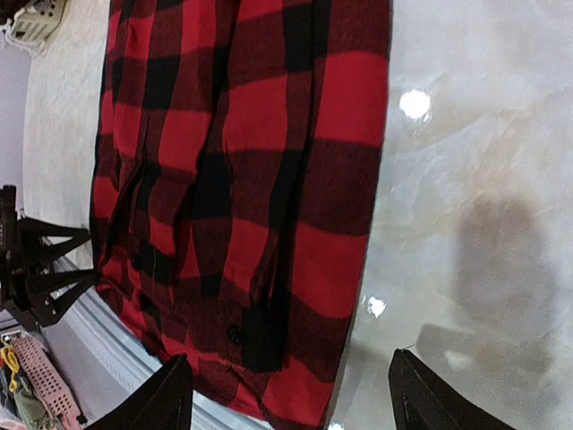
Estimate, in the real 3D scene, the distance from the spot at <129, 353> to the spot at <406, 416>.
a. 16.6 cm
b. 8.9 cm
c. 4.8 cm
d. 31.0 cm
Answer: d
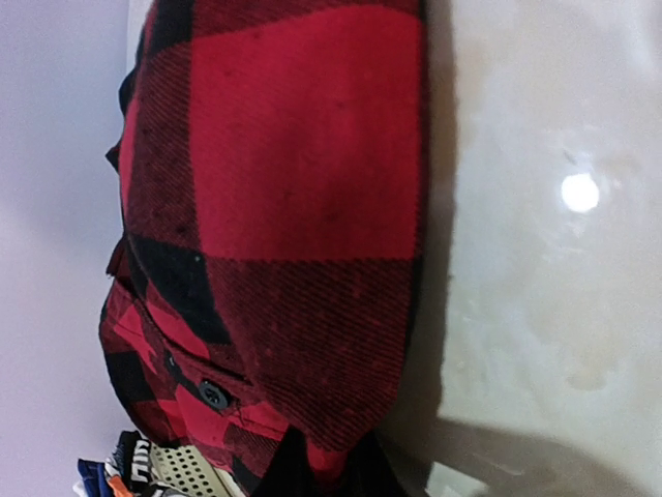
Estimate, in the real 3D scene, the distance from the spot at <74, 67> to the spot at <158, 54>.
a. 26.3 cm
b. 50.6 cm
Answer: b
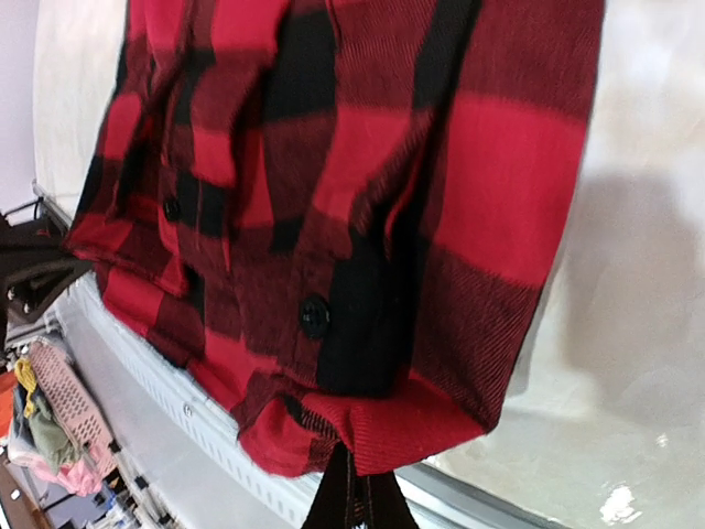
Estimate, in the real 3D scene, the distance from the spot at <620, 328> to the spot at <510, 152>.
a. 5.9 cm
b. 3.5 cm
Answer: a
